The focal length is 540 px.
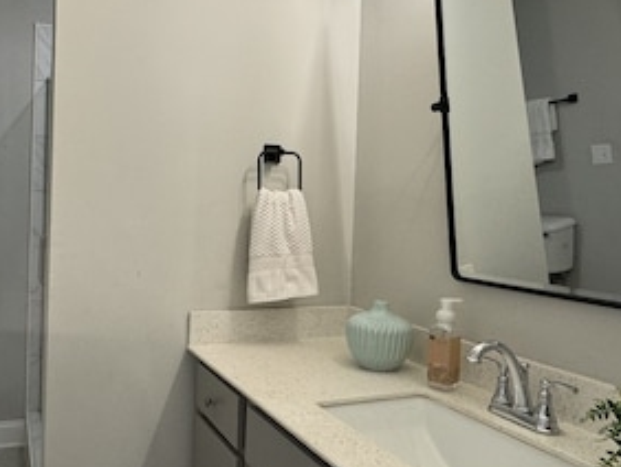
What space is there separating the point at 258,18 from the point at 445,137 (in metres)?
0.67

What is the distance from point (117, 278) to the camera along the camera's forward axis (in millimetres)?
1441

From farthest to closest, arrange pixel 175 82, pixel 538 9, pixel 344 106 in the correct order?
pixel 344 106 → pixel 175 82 → pixel 538 9

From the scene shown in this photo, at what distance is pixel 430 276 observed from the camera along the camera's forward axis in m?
1.55

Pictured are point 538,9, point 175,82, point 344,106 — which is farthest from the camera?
point 344,106

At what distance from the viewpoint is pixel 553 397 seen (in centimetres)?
123

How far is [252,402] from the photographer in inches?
46.5

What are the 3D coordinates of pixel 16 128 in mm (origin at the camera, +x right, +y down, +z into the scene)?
(-1521, -538, 2553)

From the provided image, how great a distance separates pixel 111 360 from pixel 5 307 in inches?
59.9

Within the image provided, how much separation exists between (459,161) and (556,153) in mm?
249

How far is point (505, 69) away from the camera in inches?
52.4

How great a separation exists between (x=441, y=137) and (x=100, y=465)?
129cm

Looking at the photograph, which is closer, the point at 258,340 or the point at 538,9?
the point at 538,9

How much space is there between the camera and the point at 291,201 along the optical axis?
1600 mm

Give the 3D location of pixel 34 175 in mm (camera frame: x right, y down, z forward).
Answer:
(-1368, -288, 2459)

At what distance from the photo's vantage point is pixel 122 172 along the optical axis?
1429 millimetres

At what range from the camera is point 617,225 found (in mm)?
1129

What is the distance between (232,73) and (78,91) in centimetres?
45

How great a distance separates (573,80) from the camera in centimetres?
119

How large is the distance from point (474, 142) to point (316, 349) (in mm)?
729

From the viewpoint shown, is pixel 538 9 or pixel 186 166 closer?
pixel 538 9

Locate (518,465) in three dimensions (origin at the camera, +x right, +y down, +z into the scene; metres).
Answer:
(0.38, 0.44, 1.12)

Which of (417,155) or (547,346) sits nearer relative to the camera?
(547,346)
